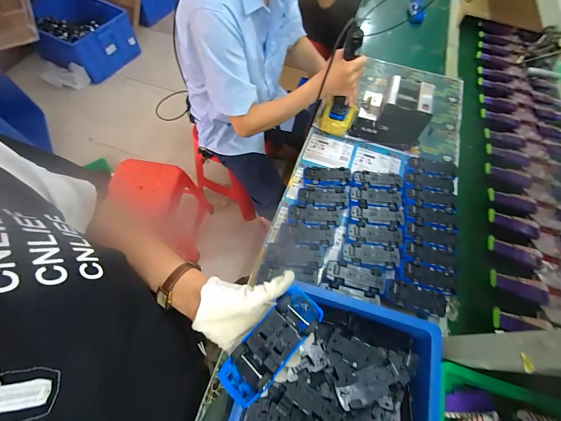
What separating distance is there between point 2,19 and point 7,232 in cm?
163.5

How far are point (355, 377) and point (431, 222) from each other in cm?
40.3

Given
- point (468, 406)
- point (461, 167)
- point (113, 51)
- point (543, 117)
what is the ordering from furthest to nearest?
point (113, 51) → point (543, 117) → point (461, 167) → point (468, 406)

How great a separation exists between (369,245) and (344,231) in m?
0.080

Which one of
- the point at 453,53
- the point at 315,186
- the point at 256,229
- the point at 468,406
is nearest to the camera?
the point at 468,406

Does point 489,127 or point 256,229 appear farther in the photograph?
point 256,229

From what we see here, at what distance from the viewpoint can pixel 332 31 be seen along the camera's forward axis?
152.7 centimetres

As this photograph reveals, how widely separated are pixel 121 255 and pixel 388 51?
54.18 inches

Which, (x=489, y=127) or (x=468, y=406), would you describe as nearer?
(x=468, y=406)

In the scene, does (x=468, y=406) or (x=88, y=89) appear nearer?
(x=468, y=406)

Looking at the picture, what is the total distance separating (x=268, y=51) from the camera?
0.845 metres

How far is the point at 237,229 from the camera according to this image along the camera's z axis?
1451mm

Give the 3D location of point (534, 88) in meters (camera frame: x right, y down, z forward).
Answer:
(0.911, -0.437, 0.942)

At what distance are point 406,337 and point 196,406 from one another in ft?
1.427

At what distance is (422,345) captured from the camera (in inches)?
19.12

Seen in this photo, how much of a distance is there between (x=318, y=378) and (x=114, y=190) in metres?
1.016

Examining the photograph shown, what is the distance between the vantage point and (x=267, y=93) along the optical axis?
3.018 feet

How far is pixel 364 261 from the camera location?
1.960 feet

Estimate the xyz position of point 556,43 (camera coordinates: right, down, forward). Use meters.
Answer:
(0.529, -0.320, 0.503)

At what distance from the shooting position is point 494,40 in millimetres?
1083

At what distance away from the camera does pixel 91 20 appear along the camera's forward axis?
6.423ft

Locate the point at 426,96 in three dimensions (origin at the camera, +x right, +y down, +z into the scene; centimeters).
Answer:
(40.2, -31.5, 72.2)

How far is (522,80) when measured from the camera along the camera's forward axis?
954 millimetres
